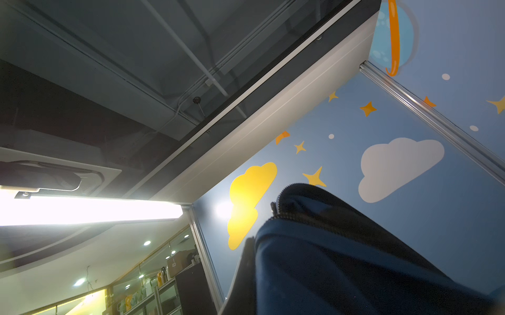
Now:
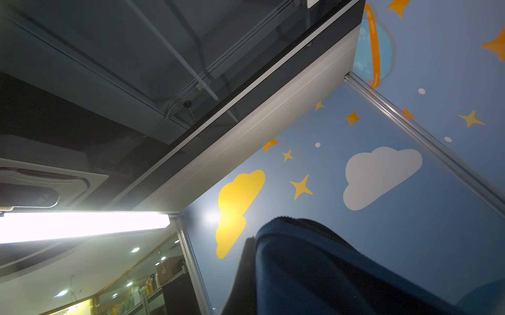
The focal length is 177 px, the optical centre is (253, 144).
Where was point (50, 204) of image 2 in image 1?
[72, 188]
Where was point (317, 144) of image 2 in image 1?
[331, 136]
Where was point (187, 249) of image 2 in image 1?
[200, 240]
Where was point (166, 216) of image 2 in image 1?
[179, 206]
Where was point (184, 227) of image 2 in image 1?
[196, 219]
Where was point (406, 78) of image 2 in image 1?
[428, 63]
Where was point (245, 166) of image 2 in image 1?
[257, 159]
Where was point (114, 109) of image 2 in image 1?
[126, 105]
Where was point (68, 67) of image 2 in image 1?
[84, 63]
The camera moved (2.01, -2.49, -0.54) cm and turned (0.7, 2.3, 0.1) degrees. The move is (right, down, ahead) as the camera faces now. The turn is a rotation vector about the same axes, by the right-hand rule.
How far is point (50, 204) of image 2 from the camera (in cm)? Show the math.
In image 1: (72, 188)
Lens distortion: small
With the camera's turn undone = (72, 188) rotated by (-0.7, -2.3, -0.1) degrees = (56, 193)
Parallax in y = 193 - 204 = -11 px
Pixels from centre = 193 - 144 = 49 px
Depth = (focal length · move down - pixels from centre · move ahead) / parallax = (177 · (-2.49) - 49 · (-0.54)) / (-11) = (-440.73 - (-26.46)) / (-11) = -414.27 / (-11) = 37.7 cm
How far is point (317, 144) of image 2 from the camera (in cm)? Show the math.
In image 1: (331, 136)
Lens distortion: small
With the camera's turn undone = (331, 136) rotated by (-0.7, -2.3, -0.1) degrees = (323, 138)
Parallax in x = 323 - 317 = 6 px, too small to triangulate
Depth by eye ≈ 78.1 cm
